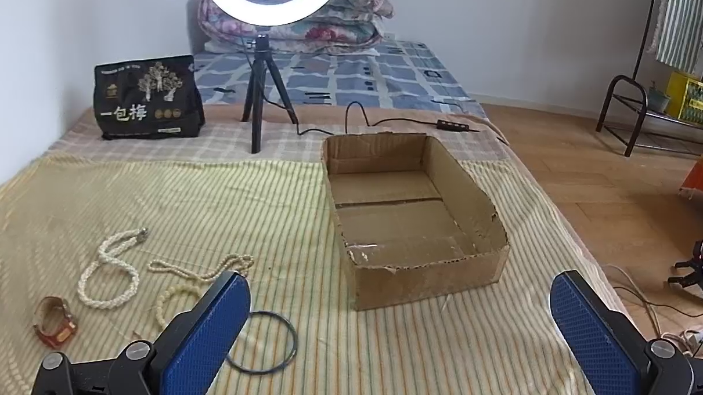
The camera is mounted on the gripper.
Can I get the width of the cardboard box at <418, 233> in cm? 18.6
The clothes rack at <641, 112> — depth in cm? 153.0
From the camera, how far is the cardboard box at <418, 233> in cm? 43.6
